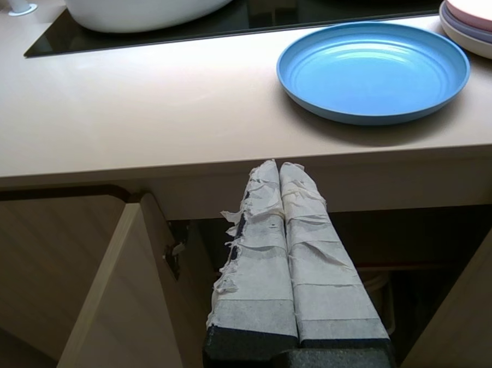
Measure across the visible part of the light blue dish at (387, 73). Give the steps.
Real size ~ 19.2 cm
Endpoints: (277, 73), (469, 73)
Size in the image = 469 - 277 = 192 px
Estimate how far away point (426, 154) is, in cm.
32.4
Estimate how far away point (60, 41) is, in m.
0.585
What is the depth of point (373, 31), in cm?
44.0
